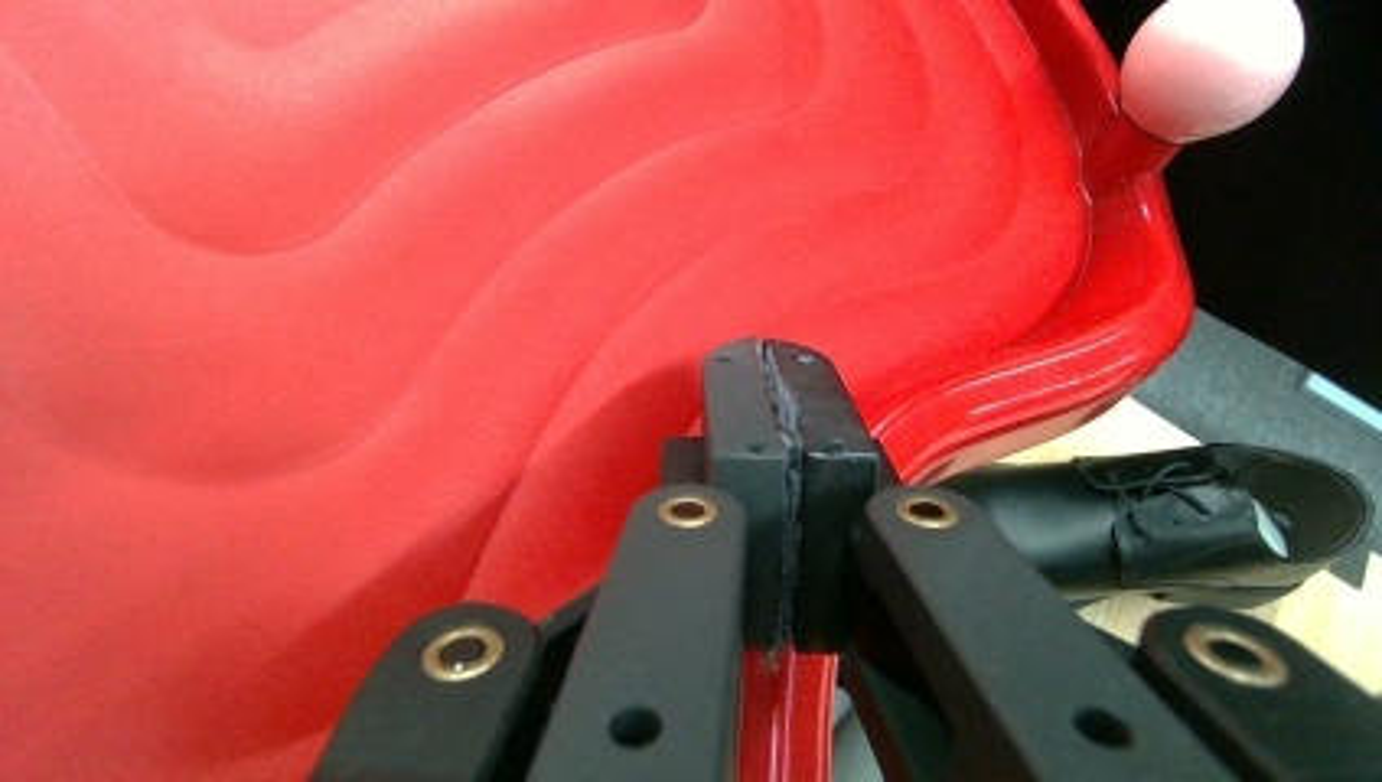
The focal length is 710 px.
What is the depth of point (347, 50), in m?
0.093
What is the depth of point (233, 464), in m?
0.083
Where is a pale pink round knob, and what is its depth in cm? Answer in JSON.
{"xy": [1217, 50], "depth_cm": 13.9}
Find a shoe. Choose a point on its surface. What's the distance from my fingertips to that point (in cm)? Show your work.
Where the fingertips would meet: pixel (751, 438), depth ≈ 11.4 cm
Shoe: pixel (1207, 526), depth ≈ 38.2 cm
Forward = object depth − fingertip depth = 38.2 − 11.4 = 26.8 cm
Right of the fingertips ≈ 27.1 cm
Down from the fingertips ≈ 6.6 cm
Total distance = √(forward² + right² + down²) = √(26.8² + 27.1² + 6.6²) = 38.7 cm
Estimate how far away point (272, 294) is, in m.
0.086
